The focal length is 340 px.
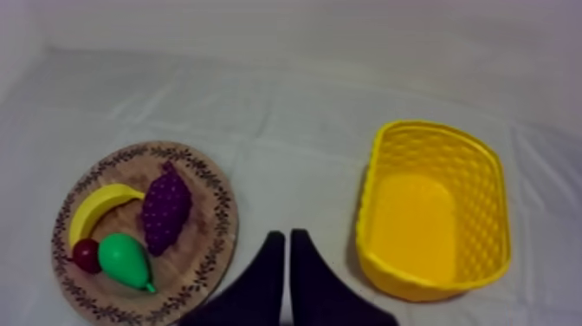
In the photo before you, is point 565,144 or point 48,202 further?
point 565,144

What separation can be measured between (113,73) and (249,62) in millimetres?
315

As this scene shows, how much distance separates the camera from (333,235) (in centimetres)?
44.0

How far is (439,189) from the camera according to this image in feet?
1.57

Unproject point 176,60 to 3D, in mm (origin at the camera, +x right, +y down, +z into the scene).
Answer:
(-267, -222, 662)

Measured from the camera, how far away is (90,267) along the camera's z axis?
0.38 m

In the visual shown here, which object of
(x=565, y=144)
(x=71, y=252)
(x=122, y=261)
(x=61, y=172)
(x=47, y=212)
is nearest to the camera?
(x=122, y=261)

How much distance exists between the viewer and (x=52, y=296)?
363mm

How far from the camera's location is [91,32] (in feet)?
2.23

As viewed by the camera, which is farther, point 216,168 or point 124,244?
point 216,168

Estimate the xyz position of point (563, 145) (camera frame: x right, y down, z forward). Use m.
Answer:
(0.545, -0.039, 0.543)

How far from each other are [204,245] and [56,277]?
241 mm

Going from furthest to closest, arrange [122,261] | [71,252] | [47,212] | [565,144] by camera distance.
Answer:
[565,144]
[47,212]
[71,252]
[122,261]

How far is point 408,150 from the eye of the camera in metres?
0.46

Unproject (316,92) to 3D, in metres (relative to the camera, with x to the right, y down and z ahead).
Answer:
(0.028, -0.130, 0.600)

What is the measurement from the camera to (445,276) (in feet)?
1.31

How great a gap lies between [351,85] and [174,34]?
389 mm

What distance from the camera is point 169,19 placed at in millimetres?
621

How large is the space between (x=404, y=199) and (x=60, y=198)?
1.824 ft

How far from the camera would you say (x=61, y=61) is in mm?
695

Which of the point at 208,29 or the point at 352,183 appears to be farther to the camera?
the point at 208,29

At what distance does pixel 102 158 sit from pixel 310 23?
1.437 feet

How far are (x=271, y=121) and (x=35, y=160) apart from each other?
0.48 meters
